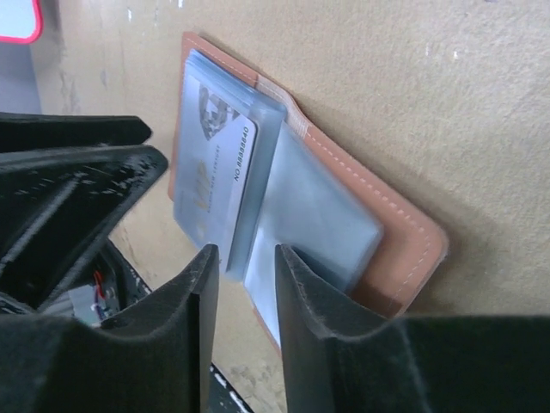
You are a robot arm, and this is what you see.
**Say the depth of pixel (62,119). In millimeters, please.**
178 mm

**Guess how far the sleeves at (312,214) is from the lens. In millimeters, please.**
131 mm

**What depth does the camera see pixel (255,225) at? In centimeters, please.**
16.2 cm

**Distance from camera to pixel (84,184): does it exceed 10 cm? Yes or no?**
yes

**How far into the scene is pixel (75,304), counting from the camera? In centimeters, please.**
46.3 cm

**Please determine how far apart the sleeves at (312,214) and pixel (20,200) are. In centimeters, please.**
10.8 cm

